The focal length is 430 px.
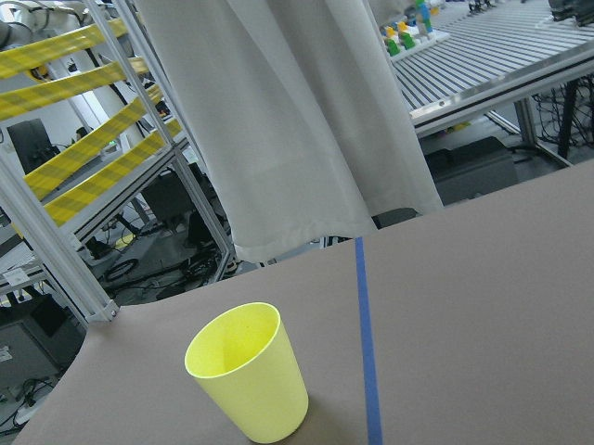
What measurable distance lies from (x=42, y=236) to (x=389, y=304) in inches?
17.93

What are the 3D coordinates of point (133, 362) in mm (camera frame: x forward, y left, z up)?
(533, 203, -171)

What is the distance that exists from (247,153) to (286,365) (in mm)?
857

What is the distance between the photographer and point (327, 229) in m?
1.166

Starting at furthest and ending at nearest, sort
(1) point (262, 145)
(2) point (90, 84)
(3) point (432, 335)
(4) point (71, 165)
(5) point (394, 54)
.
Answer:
(2) point (90, 84) → (5) point (394, 54) → (4) point (71, 165) → (1) point (262, 145) → (3) point (432, 335)

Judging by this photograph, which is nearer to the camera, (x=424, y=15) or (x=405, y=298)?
(x=405, y=298)

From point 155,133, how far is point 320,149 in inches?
61.47

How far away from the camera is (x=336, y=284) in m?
0.495

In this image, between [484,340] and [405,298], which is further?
[405,298]

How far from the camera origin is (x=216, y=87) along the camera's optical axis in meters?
1.066

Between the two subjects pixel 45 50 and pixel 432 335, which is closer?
pixel 432 335

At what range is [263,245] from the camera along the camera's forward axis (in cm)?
120.8

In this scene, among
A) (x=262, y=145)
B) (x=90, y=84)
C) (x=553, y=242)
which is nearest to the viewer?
(x=553, y=242)

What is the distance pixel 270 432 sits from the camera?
33.3 cm

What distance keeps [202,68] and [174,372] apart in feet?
2.606

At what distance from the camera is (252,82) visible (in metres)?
1.052

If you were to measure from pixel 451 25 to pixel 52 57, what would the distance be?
172.7cm

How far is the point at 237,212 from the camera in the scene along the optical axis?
1168 mm

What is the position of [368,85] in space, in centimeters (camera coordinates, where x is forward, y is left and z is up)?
(96.8, -16.0, 31.2)

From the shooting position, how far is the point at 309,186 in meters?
1.133

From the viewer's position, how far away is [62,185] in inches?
62.81

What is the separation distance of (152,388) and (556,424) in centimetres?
38.0

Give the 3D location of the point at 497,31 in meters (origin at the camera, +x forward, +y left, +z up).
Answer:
(1.441, -0.671, 0.646)
